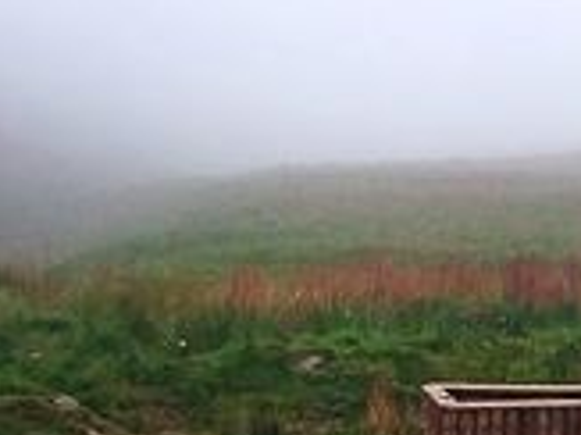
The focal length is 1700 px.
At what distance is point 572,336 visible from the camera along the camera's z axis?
27.5 metres

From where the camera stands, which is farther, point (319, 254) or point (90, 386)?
point (319, 254)

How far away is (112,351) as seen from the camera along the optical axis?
2609cm

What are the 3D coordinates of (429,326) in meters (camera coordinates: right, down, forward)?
(2.31, 1.81, 28.28)

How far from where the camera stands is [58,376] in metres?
24.6

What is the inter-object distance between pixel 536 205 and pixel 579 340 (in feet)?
149

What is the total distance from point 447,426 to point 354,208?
2214 inches

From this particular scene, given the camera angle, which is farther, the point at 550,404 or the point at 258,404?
the point at 258,404

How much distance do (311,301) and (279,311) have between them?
1.16m

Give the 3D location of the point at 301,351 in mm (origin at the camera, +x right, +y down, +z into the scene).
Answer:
(180, 2024, 26074)

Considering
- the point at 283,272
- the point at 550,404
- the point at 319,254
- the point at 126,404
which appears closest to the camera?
the point at 550,404

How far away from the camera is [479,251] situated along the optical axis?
5077 cm

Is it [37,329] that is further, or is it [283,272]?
[283,272]

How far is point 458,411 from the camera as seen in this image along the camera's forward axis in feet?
57.8

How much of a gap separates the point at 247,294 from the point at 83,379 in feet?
22.7

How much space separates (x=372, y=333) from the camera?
27506 millimetres

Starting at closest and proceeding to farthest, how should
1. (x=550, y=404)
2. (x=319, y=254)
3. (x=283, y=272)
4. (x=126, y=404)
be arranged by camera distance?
(x=550, y=404) < (x=126, y=404) < (x=283, y=272) < (x=319, y=254)

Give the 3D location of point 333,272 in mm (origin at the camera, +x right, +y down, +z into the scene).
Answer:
(876, 1111, 34458)

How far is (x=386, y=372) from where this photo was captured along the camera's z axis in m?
25.2

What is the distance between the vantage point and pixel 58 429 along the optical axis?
68.2 feet

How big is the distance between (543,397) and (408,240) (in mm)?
36983

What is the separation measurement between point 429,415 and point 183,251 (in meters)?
37.9

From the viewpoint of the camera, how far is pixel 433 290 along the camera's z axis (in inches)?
1233
